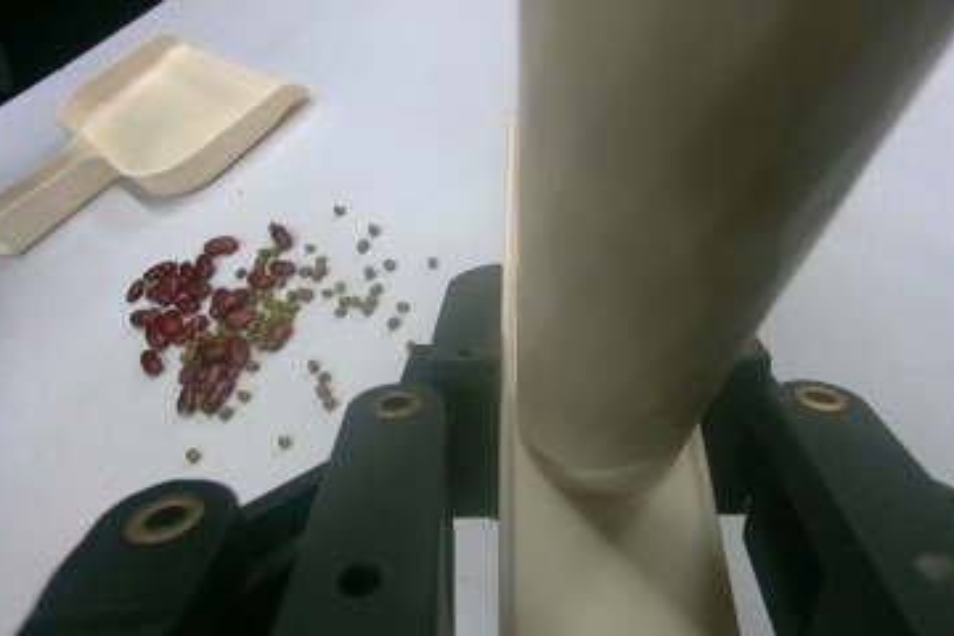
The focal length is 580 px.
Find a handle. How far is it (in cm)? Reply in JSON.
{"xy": [38, 202], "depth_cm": 31.8}
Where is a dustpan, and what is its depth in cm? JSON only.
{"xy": [168, 115], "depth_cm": 37.3}
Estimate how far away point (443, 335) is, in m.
0.09
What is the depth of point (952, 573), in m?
0.05
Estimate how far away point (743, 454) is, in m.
0.08
